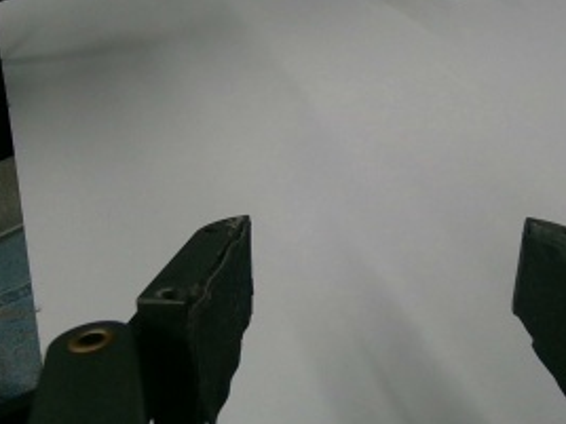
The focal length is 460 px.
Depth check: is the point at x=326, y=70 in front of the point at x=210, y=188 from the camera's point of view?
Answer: no
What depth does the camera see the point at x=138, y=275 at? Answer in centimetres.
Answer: 23.3 cm
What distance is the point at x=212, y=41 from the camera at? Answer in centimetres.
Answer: 36.2 cm
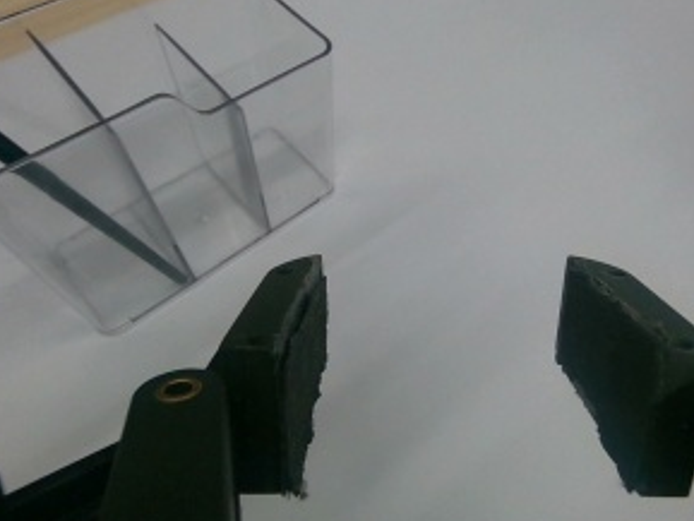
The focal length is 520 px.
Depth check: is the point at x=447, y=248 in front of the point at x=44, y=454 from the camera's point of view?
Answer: no
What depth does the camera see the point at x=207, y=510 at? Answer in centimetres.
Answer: 5.2 cm
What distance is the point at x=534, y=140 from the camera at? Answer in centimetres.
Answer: 28.7 cm
